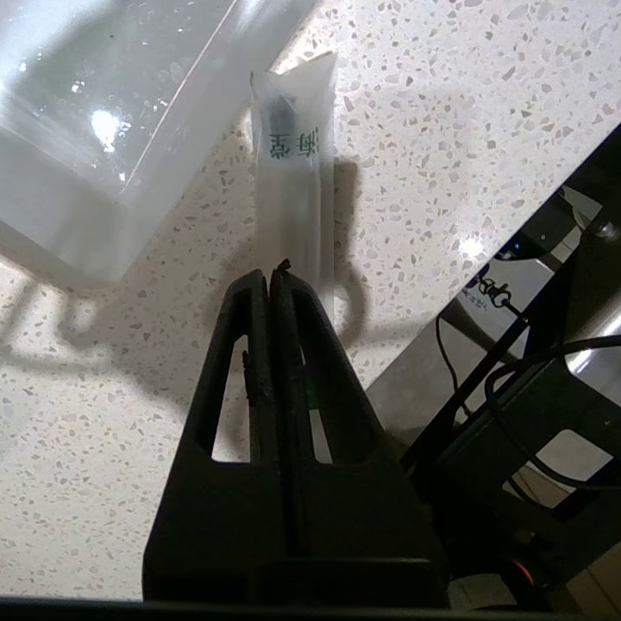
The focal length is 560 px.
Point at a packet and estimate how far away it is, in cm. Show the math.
Position in the image: (291, 181)
Opposite edges: (255, 183), (333, 184)
Apparent span = √((333 − 255)² + (184 − 183)²) = 78 px
Real span ≈ 3.2 cm
Depth = focal length × real span ÷ apparent span = 560 × 3.2 ÷ 78 = 23.0 cm
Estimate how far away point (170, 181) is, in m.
0.24
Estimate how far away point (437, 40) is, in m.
0.21
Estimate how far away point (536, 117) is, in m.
0.23
